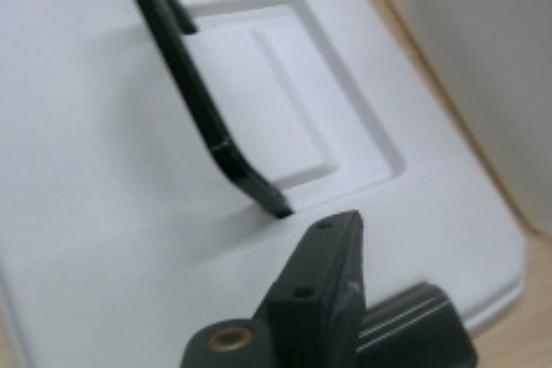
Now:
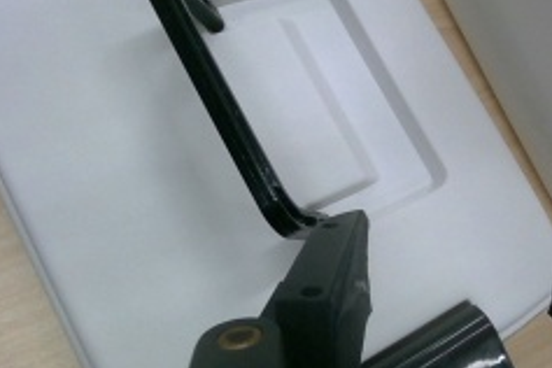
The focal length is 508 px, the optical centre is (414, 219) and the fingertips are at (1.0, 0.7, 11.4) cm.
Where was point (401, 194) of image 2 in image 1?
[362, 182]
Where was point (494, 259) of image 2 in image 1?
[456, 246]
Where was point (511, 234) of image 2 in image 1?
[473, 223]
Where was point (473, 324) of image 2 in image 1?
[430, 299]
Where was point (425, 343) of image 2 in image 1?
[377, 316]
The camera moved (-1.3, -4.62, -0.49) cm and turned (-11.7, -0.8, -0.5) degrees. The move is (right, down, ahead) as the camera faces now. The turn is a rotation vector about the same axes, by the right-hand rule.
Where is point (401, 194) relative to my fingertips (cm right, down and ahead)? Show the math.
In image 1: (362, 182)
Lens distortion: small
Corrected for the turn = (362, 182) rotated by (11.7, 0.8, 0.5) degrees = (368, 74)
Shift in y = 74 − 194 = -120 px
Pixels from centre = 74 − 219 = -145 px
Depth = (focal length × move down − pixels from centre × move ahead) ÷ shift = (508 × (-4.62) − (-145) × (-0.49)) ÷ (-120) = (-2346.96 − 71.05) ÷ (-120) = -2418.01 ÷ (-120) = 20.2 cm
Right of the camera = (x − centre x) × depth ÷ focal length = (401 − 414) × 20.2 ÷ 508 = -0.5 cm
Down from the camera = (y − centre y) × depth ÷ focal length = (194 − 219) × 20.2 ÷ 508 = -1.0 cm
From the fingertips = (right, down, depth) − fingertips = (-0.5, -1.0, 20.2) − (1.0, 0.7, 11.4) = (-1.5, -1.7, 8.8) cm
Between the fingers? no
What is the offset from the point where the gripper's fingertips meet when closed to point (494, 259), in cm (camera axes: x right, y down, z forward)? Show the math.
In image 1: (456, 246)
Lens distortion: small
Corrected for the turn = (456, 246) rotated by (11.7, 0.8, 0.5) degrees = (464, 142)
Shift in y = 142 − 259 = -117 px
Pixels from centre = 142 − 219 = -77 px
Depth = (focal length × move down − pixels from centre × move ahead) ÷ shift = (508 × (-4.62) − (-77) × (-0.49)) ÷ (-117) = (-2346.96 − 37.73) ÷ (-117) = -2384.69 ÷ (-117) = 20.4 cm
Right of the camera = (x − centre x) × depth ÷ focal length = (494 − 414) × 20.4 ÷ 508 = 3.2 cm
Down from the camera = (y − centre y) × depth ÷ focal length = (259 − 219) × 20.4 ÷ 508 = 1.6 cm
From the fingertips = (right, down, depth) − fingertips = (3.2, 1.6, 20.4) − (1.0, 0.7, 11.4) = (2.2, 0.9, 9.0) cm
Between the fingers? no
